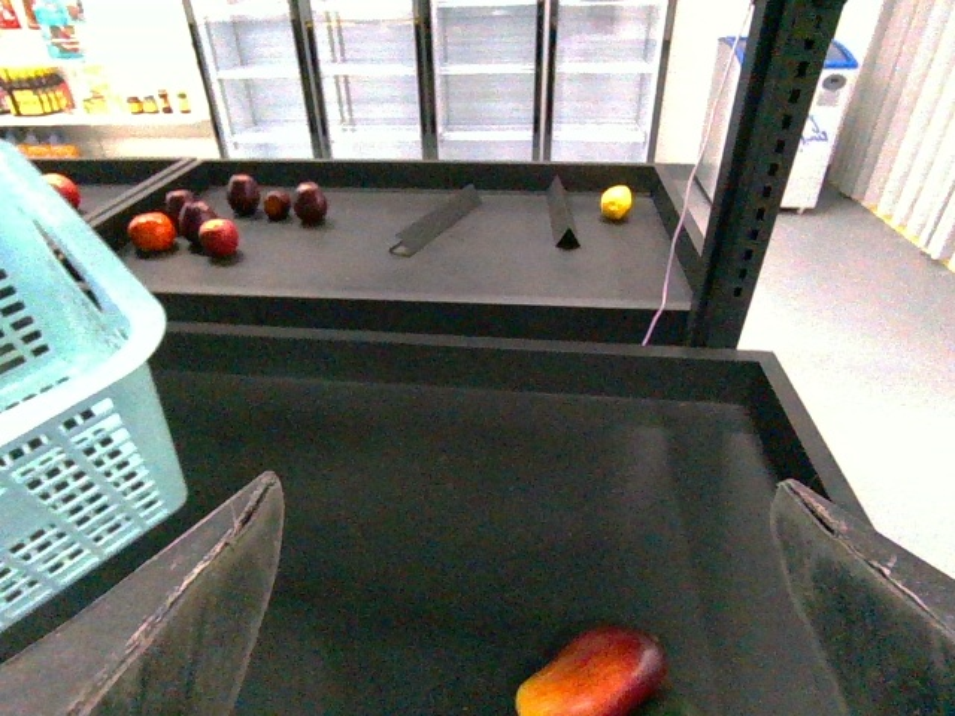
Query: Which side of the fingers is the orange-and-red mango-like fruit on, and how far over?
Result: 0.077m right.
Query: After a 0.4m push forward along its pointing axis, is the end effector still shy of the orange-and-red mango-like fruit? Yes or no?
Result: No.
